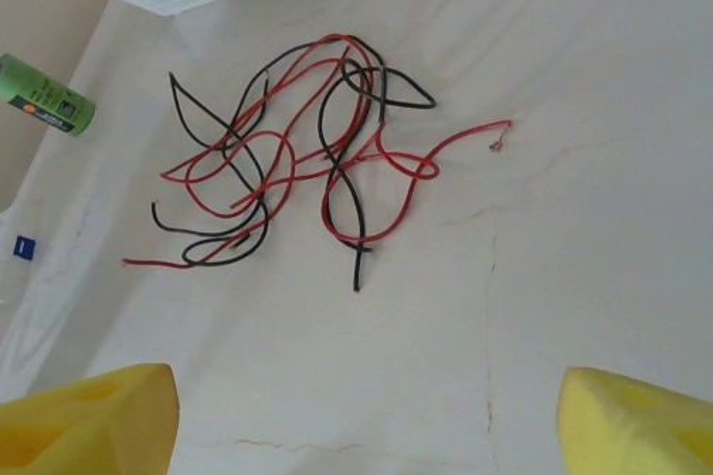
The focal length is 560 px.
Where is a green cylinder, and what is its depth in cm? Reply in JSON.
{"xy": [12, 80], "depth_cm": 61.1}
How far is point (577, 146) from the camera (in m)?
0.306
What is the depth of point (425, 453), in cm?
28.4
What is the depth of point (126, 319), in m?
0.473
